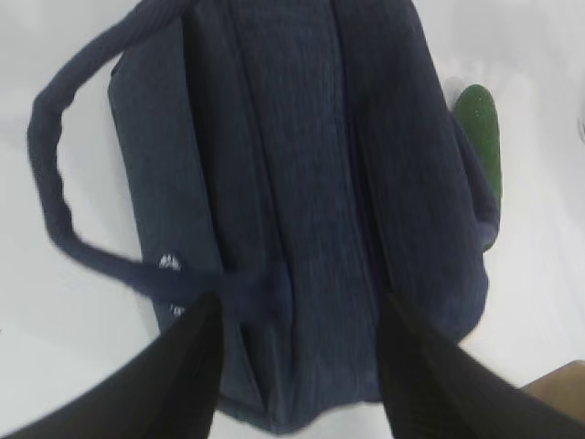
distant one of the point at column 274, row 372, the point at column 25, row 168 - The point at column 25, row 168.
the point at column 138, row 166 vs the fabric at column 302, row 164 farther - The point at column 138, row 166.
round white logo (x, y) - Not found.
